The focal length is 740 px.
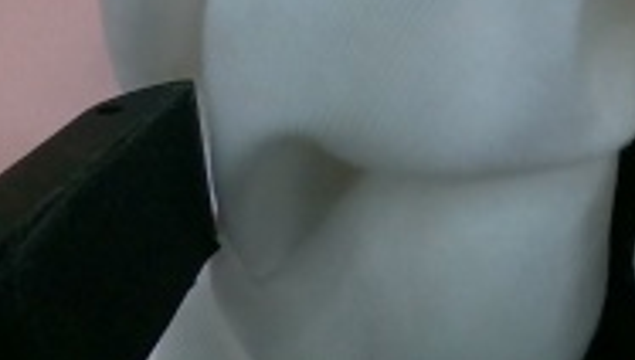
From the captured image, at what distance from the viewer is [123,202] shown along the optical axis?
82 millimetres

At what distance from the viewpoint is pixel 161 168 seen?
87mm

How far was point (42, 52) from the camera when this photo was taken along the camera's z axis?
0.167 metres

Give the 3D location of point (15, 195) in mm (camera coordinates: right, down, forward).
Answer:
(-27, 1, 75)

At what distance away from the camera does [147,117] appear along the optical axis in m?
0.086

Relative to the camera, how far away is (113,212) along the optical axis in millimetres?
80

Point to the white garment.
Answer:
(436, 8)

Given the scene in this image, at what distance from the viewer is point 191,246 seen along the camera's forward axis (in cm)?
9.4

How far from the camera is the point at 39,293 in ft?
0.232

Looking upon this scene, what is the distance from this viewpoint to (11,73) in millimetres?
170
